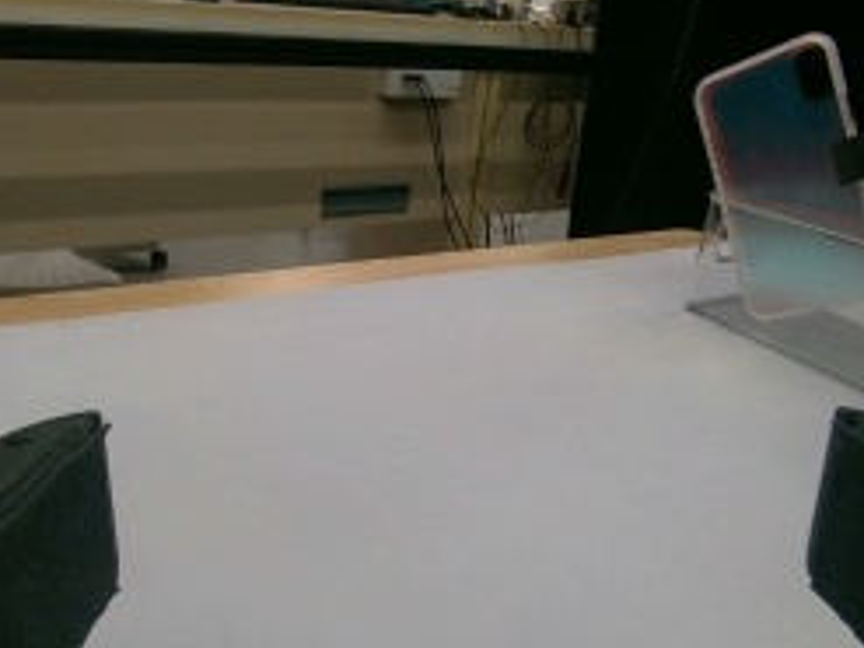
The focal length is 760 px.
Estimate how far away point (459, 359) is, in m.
0.39
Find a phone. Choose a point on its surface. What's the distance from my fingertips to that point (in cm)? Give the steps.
Where the fingertips would meet: pixel (443, 446), depth ≈ 11.4 cm
Phone: pixel (771, 99), depth ≈ 41.9 cm
Ahead = object depth − fingertip depth = 41.9 − 11.4 = 30.5 cm
Right of the fingertips ≈ 20.8 cm
Down from the fingertips ≈ -17.2 cm
Straight-line distance = √(ahead² + right² + down²) = √(30.5² + 20.8² + (-17.2)²) = 40.7 cm
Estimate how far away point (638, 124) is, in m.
1.32
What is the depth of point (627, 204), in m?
1.38
